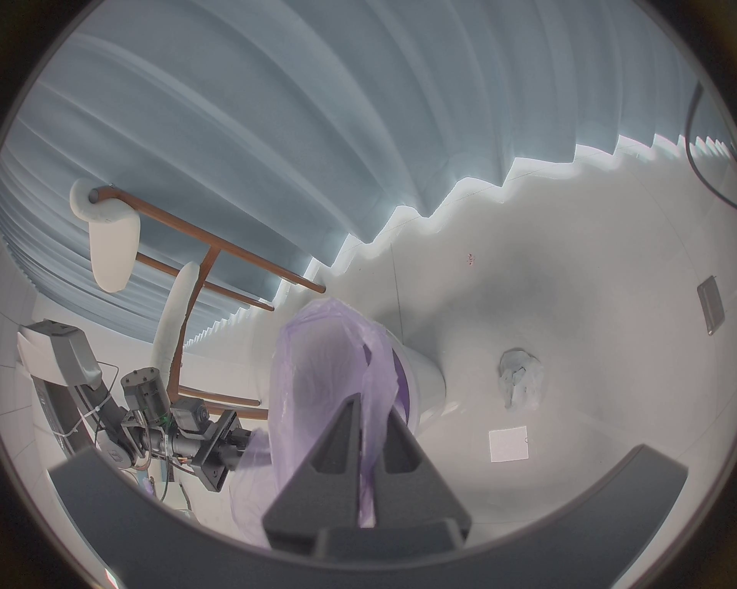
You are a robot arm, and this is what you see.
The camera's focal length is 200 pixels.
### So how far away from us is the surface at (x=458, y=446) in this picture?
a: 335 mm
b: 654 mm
a: 335 mm

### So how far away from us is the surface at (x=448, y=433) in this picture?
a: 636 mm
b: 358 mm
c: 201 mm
b: 358 mm

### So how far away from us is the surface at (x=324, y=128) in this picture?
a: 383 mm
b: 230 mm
a: 383 mm

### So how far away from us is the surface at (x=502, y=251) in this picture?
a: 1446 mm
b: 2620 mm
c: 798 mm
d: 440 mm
d: 440 mm

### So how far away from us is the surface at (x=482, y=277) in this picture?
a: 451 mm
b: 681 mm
a: 451 mm

